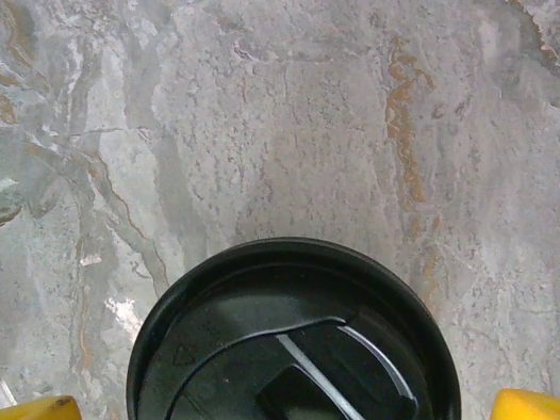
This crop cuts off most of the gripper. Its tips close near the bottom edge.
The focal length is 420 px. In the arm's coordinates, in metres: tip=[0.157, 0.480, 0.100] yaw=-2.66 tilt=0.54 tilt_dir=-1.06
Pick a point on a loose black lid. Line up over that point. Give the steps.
Loose black lid: pixel (292, 389)
Spot straight below the gripper: (287, 409)
Gap right in the image ≈ 0.001 m
Gap up in the image ≈ 0.005 m
Image right, in the arm's axes = (cos(yaw), sin(yaw)) = (cos(-2.66), sin(-2.66)) = (-0.886, -0.463)
Image up, in the arm's axes = (-sin(yaw), cos(yaw)) = (0.463, -0.886)
Move = gap right × image right + gap up × image up = 0.001 × (-0.886, -0.463) + 0.005 × (0.463, -0.886) = (0.001, -0.005) m
Target = tip + move = (0.157, 0.480) + (0.001, -0.005) = (0.158, 0.475) m
Length of the move = √(0.001² + (-0.005)²) = 0.005 m
Lined up already (within 0.02 m)? 0.005 < 0.02, so yes
